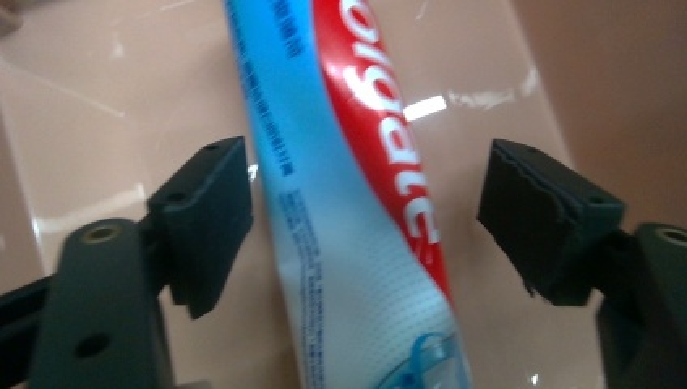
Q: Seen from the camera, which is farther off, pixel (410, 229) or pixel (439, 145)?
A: Pixel (439, 145).
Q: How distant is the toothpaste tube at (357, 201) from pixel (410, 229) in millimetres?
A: 13 mm.
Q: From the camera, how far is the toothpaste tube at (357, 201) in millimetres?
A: 80 mm.
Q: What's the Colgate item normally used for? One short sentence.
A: It is used for cleaning teeth.
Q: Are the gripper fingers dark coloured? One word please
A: Yes
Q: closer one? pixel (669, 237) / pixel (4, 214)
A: Pixel (669, 237).
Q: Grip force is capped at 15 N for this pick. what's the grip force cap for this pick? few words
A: 15 N
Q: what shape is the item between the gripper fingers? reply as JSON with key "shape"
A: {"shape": "long flattened tube"}
